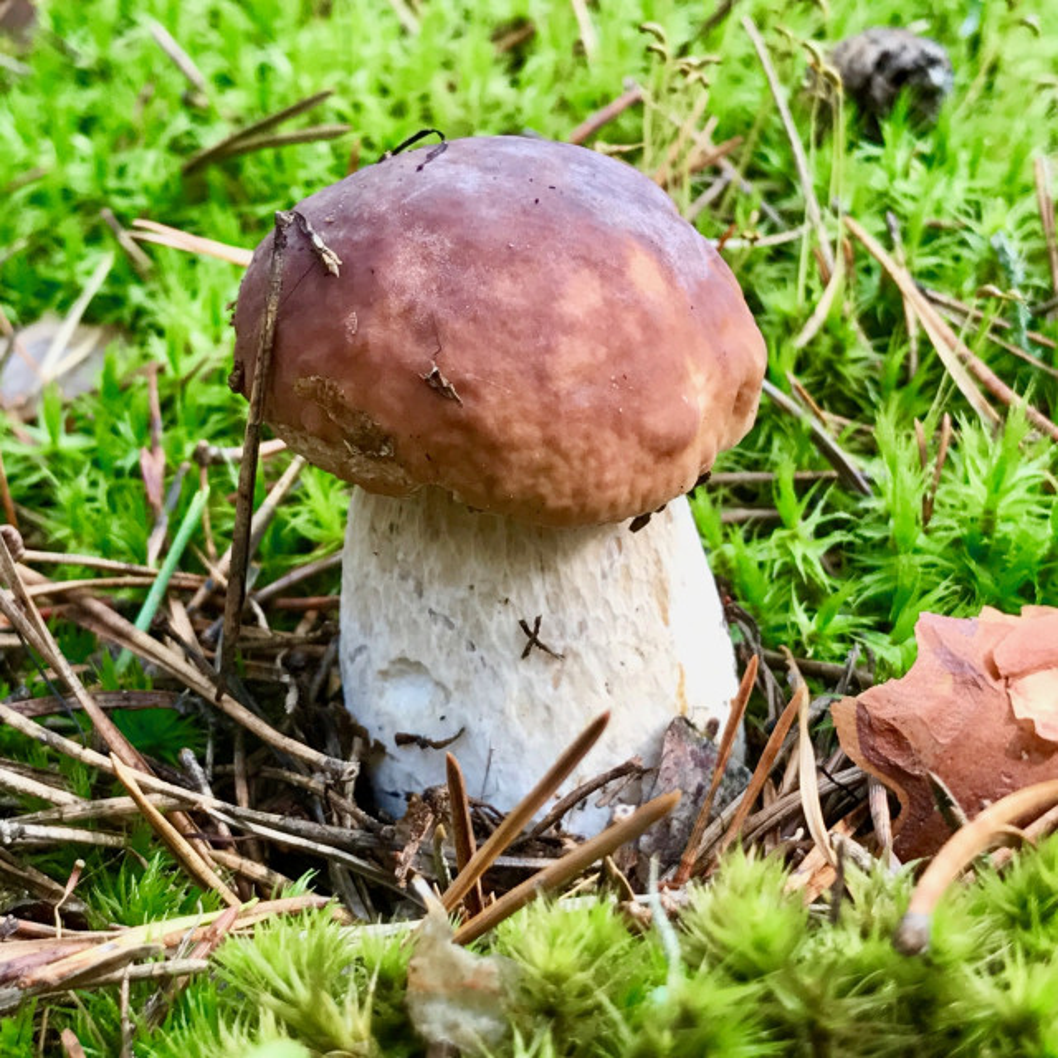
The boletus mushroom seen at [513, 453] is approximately 2 inches in width.
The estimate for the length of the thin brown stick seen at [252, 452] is 2 inches.
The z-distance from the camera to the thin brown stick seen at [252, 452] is 7 inches.
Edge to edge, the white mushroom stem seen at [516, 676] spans 2 inches.
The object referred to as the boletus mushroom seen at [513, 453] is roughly 3 inches long.
